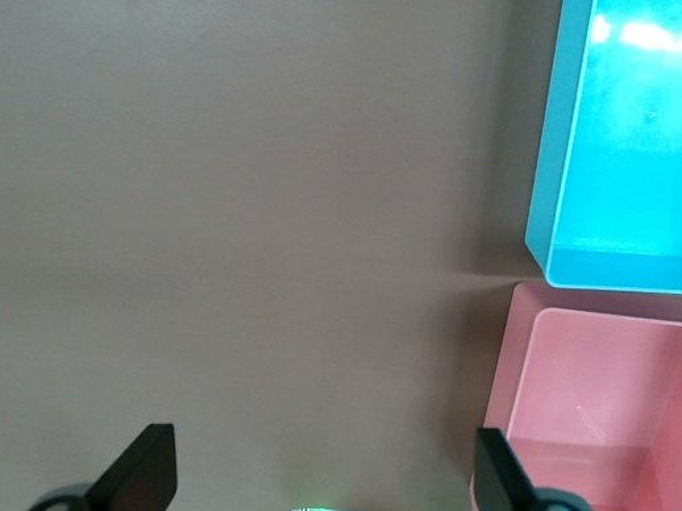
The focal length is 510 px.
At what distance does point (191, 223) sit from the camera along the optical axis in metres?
0.542

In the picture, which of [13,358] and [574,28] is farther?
[13,358]

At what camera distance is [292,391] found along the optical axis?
599mm

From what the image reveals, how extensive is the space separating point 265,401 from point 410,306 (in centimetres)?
20.6

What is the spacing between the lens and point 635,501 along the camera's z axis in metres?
0.616

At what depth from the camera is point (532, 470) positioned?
61.7cm

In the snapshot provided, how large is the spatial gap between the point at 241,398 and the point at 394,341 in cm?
19.2

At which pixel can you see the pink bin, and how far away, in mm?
(624, 395), 585 mm

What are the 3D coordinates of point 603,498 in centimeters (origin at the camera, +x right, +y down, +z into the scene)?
(33.3, 30.8, 62.7)

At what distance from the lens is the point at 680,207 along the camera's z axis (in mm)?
523

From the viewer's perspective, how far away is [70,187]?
535 millimetres

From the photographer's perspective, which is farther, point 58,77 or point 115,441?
point 115,441

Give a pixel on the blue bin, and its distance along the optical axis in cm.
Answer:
(657, 119), 49.8 cm

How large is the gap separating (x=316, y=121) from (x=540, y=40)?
23.0cm

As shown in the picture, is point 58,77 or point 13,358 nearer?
point 58,77

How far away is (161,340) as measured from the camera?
0.584 m

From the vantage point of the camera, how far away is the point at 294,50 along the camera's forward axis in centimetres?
48.8

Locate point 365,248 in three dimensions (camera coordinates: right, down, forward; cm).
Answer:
(2.6, -0.8, 54.4)

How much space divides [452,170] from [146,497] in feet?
1.456
